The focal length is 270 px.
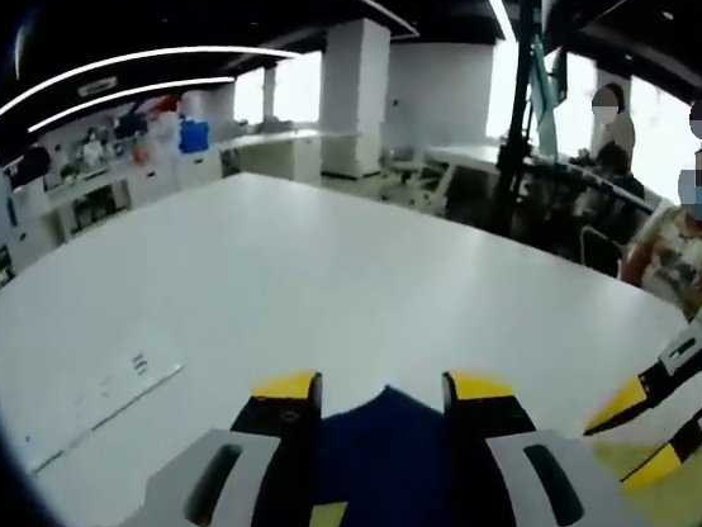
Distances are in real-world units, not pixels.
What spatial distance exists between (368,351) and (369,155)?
4.027 metres

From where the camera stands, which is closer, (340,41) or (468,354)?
(468,354)

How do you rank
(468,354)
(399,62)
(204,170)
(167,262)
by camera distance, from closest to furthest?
(468,354) < (167,262) < (204,170) < (399,62)

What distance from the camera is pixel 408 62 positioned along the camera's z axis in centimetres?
358.4

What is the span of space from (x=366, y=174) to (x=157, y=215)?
3625 millimetres

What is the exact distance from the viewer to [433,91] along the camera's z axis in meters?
3.579

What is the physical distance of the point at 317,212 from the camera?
0.482 metres

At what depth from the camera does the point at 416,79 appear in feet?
11.971

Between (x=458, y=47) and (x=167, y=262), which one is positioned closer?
(x=167, y=262)

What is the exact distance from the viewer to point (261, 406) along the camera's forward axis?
0.277 ft

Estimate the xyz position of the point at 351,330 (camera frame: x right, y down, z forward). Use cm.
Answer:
(0.0, 5.8, 22.9)

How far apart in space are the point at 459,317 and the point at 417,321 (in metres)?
0.043

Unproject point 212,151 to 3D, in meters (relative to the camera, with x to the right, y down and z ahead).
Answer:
(-1.143, -0.885, 1.827)

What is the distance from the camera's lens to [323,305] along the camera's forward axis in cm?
25.7

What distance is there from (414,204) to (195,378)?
8.318 feet

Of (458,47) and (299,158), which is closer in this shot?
(299,158)

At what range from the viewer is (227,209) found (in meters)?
0.496

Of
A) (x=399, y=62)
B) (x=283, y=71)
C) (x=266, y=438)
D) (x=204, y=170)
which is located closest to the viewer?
(x=266, y=438)

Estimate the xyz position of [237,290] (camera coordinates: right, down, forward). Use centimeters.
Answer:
(-12.4, 2.9, 27.4)

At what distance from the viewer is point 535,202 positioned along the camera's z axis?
1.523 m

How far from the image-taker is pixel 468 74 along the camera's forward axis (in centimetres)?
316.7

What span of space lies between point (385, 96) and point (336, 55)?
1.084m

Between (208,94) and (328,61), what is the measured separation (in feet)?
10.949
